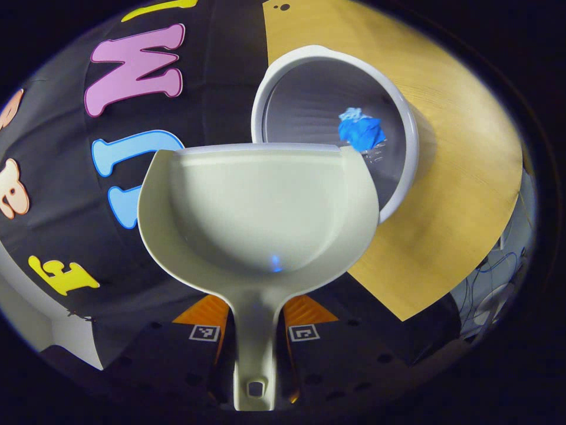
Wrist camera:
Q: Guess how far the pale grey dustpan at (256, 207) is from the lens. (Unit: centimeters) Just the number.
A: 14.3
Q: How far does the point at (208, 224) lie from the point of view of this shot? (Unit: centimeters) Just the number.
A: 13.9
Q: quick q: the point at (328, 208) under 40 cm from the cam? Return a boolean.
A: true
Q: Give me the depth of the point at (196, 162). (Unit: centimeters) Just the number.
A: 14.0
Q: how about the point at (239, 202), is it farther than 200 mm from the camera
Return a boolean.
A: false
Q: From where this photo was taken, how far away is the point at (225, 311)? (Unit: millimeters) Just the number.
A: 90
